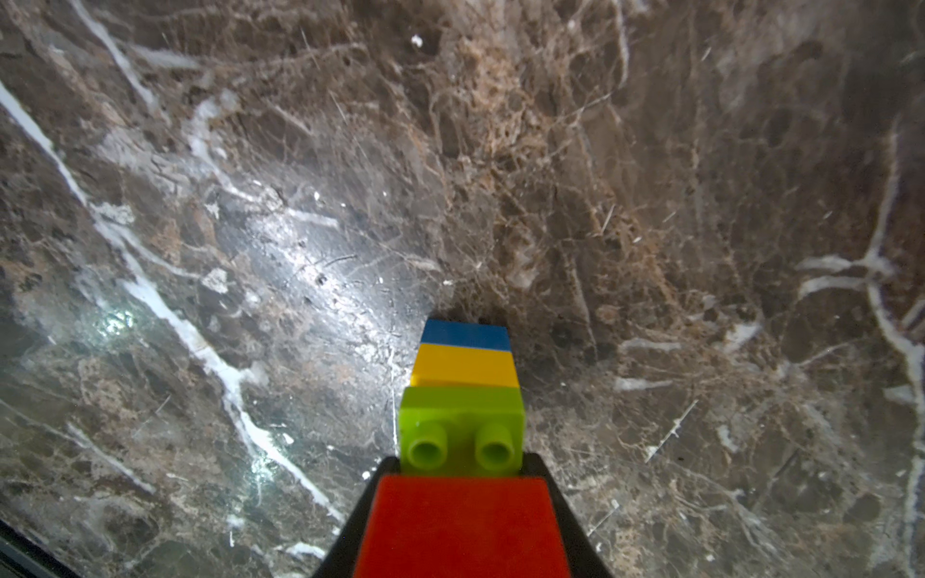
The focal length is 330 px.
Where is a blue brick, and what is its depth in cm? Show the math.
Pixel: (465, 334)
Opposite edges: (423, 331), (509, 340)
Span in the image = √((509 - 423)² + (340 - 331)²) = 86 px
Actual span ≈ 3.1 cm
Depth = focal length × actual span / span in the image = 330 × 3.1 / 86 = 11.9 cm
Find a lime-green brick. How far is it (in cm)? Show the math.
Pixel: (460, 410)
Opposite edges: (398, 431), (523, 432)
Span in the image = √((523 - 398)² + (432 - 431)²) = 125 px
Actual span ≈ 3.2 cm
Depth = focal length × actual span / span in the image = 330 × 3.2 / 125 = 8.4 cm
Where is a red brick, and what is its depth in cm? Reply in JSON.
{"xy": [460, 525], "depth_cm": 6.0}
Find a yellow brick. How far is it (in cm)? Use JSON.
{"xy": [464, 365], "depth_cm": 10.0}
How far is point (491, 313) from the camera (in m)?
0.128
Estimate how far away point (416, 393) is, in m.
0.087
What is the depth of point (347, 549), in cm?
6.1
